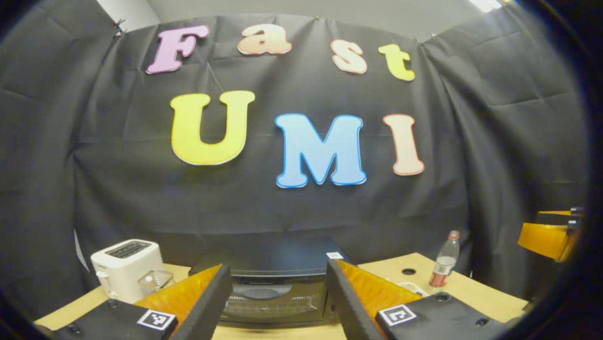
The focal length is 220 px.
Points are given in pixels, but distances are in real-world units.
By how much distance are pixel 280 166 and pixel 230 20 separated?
40.17 inches

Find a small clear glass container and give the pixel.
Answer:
(153, 282)

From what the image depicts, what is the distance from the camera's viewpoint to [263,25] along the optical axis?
35.67 inches

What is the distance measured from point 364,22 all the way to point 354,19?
0.078m

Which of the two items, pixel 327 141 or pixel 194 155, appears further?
pixel 327 141

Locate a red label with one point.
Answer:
[440, 279]

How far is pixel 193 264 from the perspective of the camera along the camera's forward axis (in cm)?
69.4

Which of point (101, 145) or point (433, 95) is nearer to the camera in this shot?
point (101, 145)

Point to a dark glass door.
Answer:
(272, 297)

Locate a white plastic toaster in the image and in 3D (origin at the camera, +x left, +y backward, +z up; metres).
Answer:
[126,267], at (0.424, -0.336, -0.286)

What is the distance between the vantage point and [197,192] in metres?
0.727

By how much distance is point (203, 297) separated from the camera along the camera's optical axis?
90 mm

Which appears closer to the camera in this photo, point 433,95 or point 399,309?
point 399,309

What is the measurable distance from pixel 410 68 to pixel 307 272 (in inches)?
51.86

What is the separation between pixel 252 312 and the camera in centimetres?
36.2

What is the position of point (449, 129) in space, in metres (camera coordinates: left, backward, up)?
(-0.872, -0.990, 0.254)

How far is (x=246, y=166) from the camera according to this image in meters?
0.783

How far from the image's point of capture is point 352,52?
0.970 meters

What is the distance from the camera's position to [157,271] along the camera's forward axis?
1.475 ft

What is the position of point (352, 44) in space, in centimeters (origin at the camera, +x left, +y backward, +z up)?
(-31.5, -98.0, 79.1)

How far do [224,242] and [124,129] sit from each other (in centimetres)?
69.8
